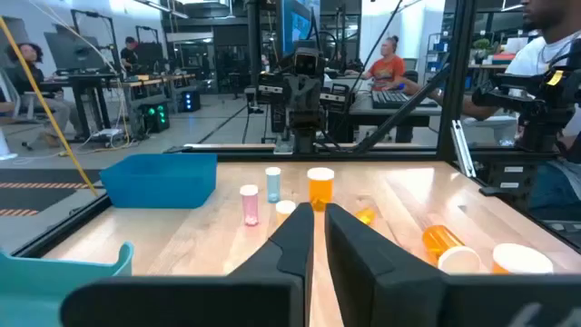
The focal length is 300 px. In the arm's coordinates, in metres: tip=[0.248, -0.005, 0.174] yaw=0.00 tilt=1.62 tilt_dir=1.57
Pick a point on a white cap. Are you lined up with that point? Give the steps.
White cap: at (521, 260)
Spot straight below the gripper: below the image
Gap right in the image ≈ 0.202 m
Gap up in the image ≈ 0.135 m
Image right, in the arm's axes = (cos(yaw), sin(yaw)) = (cos(0.00), sin(0.00)) = (1.000, 0.000)
Image up, in the arm's axes = (-sin(yaw), cos(yaw)) = (0.000, 1.000)
Move = gap right · image right + gap up · image up = 0.202 · (1.000, 0.000) + 0.135 · (0.000, 1.000) = (0.202, 0.135) m
Goal = tip + move = (0.248, -0.005) + (0.202, 0.135) = (0.450, 0.130) m
Distance to move = √(0.202² + 0.135²) = 0.243 m
Lined up (within 0.02 m)? 0.243 ≥ 0.02, so no
